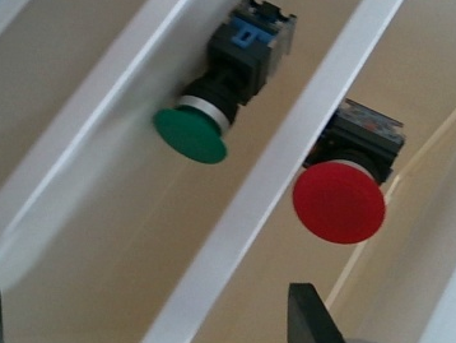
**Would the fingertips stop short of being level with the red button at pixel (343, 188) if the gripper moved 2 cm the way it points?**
yep

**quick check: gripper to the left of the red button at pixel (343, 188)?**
yep

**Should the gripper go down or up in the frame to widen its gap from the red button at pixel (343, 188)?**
down

